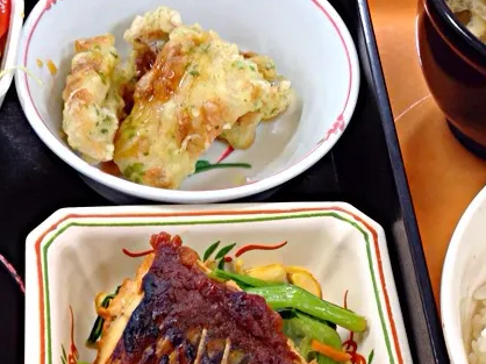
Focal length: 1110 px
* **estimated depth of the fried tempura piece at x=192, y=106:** 392 millimetres
